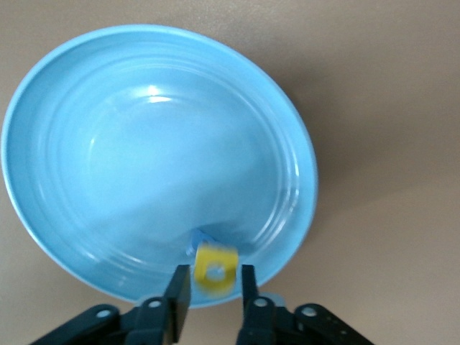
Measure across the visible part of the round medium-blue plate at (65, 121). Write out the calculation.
Physical size ≈ 19.0 cm
Edge pixels: (5, 182), (309, 138)
Size in the image = √((309 - 5)² + (182 - 138)²) = 307 px
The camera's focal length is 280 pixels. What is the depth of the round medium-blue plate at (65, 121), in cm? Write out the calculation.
Distance from the camera = focal length · physical size / size in the image = 280 · 19.0 / 307 = 17.3 cm
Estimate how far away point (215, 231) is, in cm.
20.8
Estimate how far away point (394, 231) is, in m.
0.214
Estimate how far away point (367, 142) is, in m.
0.186
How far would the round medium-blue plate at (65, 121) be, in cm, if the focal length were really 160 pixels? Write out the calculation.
Distance from the camera = focal length · physical size / size in the image = 160 · 19.0 / 307 = 9.9 cm
